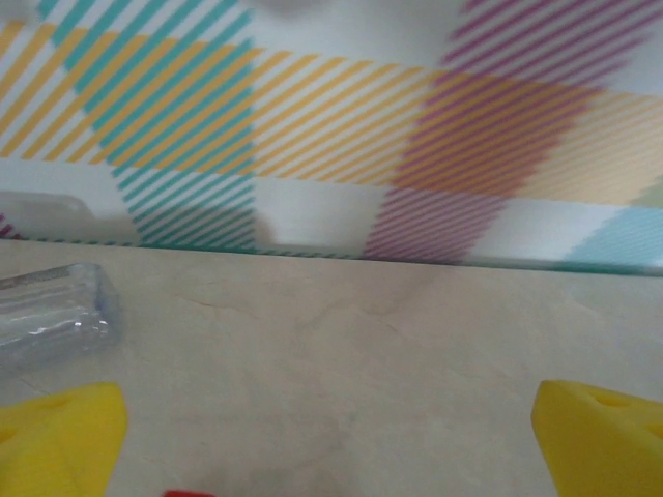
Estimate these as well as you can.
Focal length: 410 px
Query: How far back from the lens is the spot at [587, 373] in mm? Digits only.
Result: 303
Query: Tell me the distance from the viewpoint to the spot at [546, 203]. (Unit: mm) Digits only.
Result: 283
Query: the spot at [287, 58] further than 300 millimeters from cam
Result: No.
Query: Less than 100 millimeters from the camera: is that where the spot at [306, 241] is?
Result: No.
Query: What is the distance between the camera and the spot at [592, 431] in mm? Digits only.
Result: 74
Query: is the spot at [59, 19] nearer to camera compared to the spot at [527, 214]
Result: Yes.
